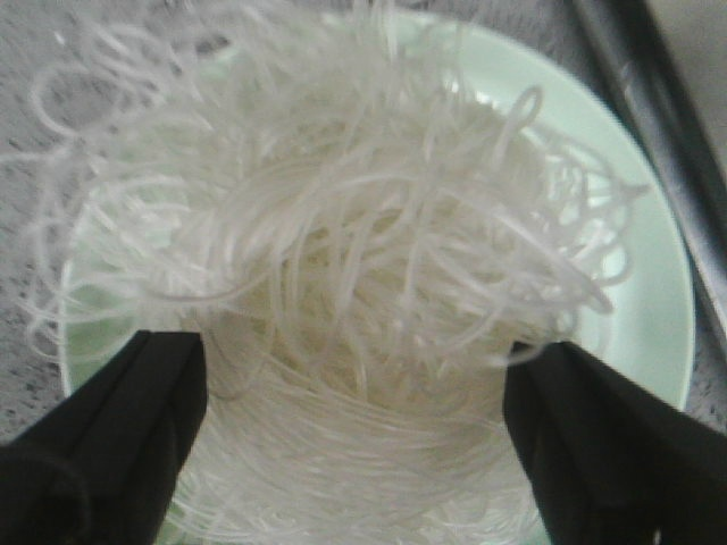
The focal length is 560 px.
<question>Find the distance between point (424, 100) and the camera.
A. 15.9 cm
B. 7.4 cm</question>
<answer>A.</answer>
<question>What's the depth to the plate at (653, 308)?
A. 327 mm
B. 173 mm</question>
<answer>B.</answer>
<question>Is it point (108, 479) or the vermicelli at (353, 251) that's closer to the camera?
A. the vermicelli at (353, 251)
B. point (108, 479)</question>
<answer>B.</answer>
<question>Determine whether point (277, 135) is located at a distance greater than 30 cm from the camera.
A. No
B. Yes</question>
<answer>A.</answer>
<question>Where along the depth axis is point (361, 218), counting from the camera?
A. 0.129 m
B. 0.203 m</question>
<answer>A.</answer>
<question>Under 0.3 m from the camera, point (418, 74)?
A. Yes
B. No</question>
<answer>A.</answer>
